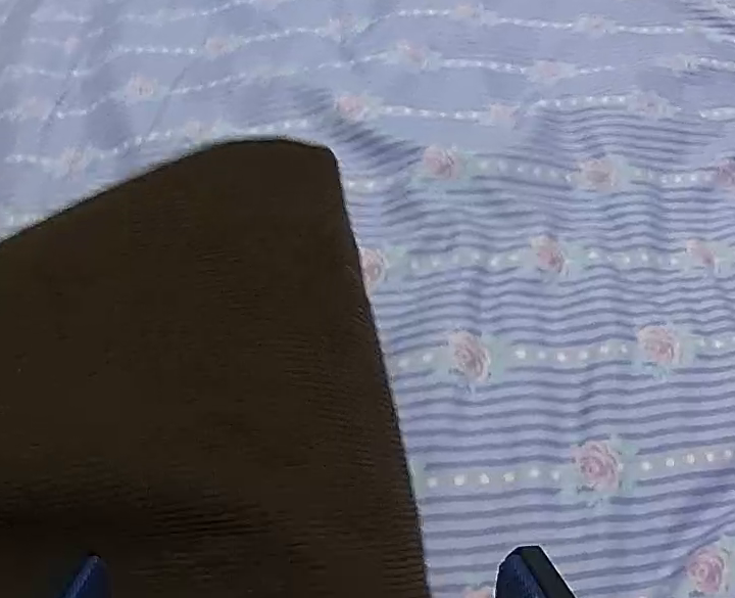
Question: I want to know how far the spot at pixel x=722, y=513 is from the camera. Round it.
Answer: The depth is 21 cm.

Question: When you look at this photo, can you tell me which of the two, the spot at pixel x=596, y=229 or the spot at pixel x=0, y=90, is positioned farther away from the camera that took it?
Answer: My answer is the spot at pixel x=0, y=90.

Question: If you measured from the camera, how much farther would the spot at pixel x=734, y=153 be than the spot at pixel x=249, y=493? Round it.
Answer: Something like 17 cm.

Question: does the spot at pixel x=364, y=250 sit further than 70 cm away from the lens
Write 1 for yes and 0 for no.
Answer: 0

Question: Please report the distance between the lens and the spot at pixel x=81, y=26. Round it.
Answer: Close to 46 cm.

